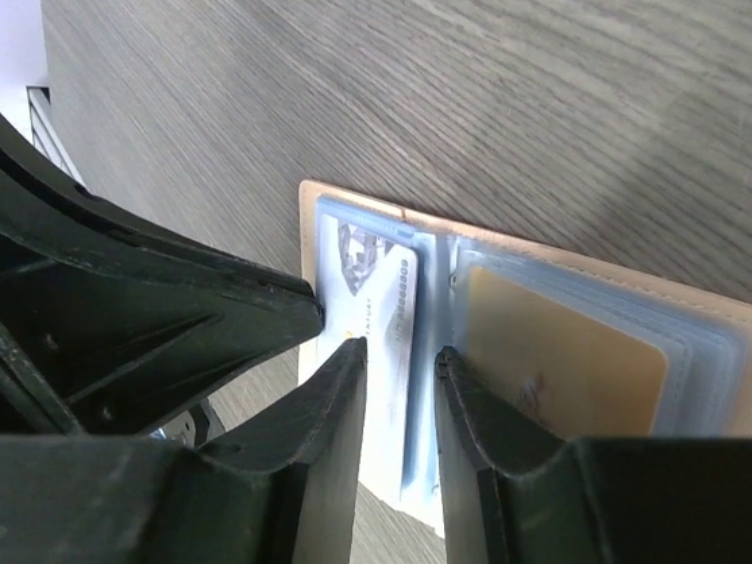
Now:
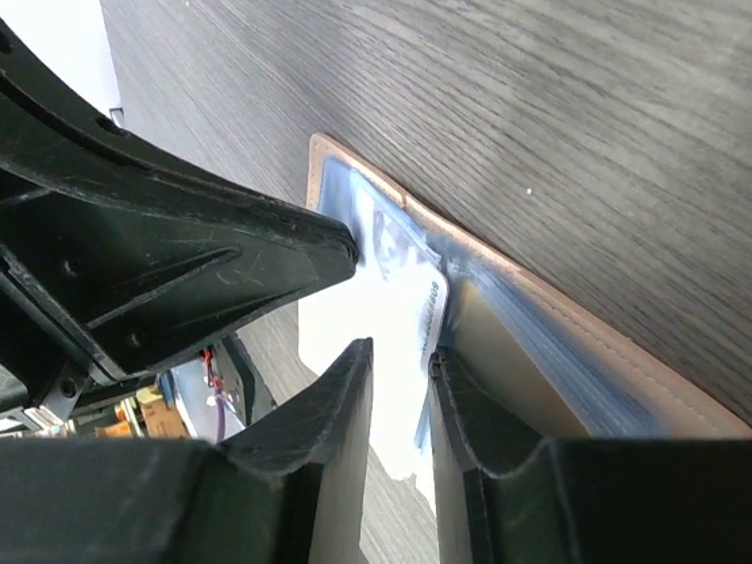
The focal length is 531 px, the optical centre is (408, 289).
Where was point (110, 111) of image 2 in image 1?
[28, 91]
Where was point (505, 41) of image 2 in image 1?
out of view
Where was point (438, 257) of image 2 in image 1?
moved
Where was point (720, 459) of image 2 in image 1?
on the gripper
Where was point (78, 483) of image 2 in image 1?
on the gripper
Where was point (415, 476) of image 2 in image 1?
out of view
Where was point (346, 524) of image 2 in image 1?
on the gripper
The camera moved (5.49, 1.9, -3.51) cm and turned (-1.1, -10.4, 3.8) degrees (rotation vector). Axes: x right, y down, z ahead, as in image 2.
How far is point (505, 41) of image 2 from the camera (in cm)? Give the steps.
Match in image 1: out of view, so can't triangulate
Depth by eye: about 10.7 cm
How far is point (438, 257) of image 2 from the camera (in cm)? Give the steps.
Match in image 1: it moved, so can't triangulate
Depth by eye: about 14.1 cm
